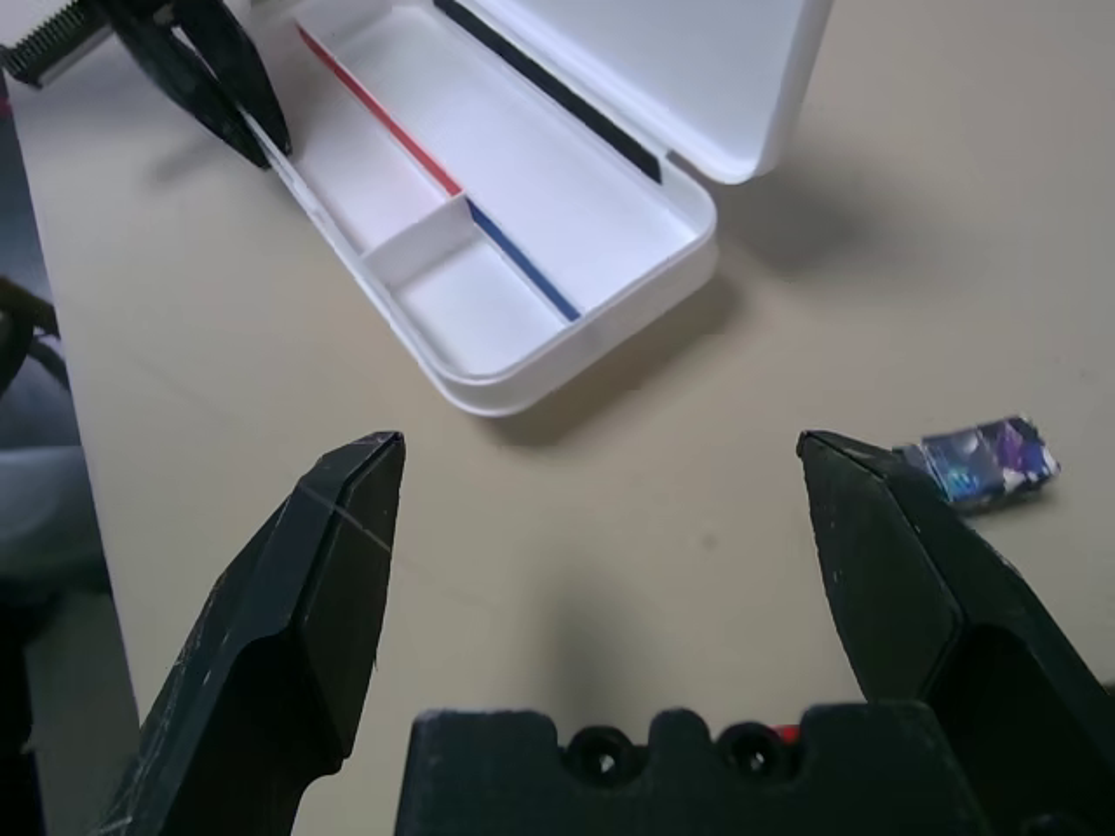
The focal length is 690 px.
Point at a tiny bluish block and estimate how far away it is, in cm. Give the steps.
Location: (988, 460)
Opposite edges: (967, 428), (994, 503)
Apparent size = sqrt((994 - 967)^2 + (503 - 428)^2) = 80 px
Physical size: about 1.7 cm
Depth = focal length * physical size / apparent size = 690 * 1.7 / 80 = 14.7 cm
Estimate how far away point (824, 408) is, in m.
0.162
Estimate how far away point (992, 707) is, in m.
0.074
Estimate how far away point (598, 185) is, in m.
0.209
